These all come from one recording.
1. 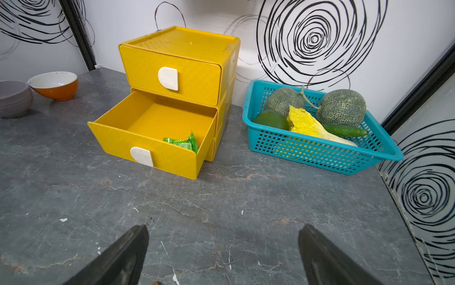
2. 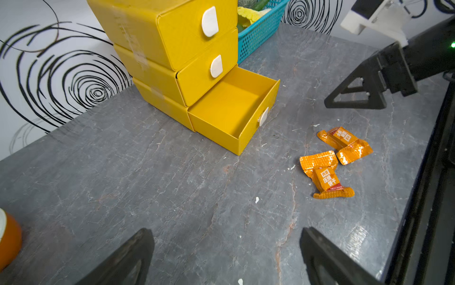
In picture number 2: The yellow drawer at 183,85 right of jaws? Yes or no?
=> No
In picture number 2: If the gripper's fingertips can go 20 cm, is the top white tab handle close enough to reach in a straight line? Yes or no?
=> No
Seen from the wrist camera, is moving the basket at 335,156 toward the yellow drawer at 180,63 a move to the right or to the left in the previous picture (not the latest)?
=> Left
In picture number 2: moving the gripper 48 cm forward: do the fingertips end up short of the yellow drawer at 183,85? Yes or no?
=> No
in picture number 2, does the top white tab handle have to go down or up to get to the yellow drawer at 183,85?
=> Down
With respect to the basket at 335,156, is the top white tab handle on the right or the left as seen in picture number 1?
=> Left
